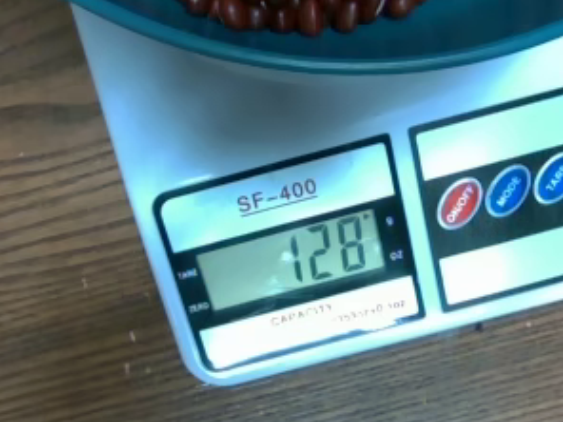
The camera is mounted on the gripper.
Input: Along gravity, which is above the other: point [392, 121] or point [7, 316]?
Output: point [392, 121]
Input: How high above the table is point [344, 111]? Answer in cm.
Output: 2.2
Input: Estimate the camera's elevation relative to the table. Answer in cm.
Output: 19.5
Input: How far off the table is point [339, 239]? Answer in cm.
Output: 1.8
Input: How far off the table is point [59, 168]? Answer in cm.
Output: 0.0
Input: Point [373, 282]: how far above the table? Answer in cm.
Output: 1.6
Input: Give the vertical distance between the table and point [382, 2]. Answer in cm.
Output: 5.3
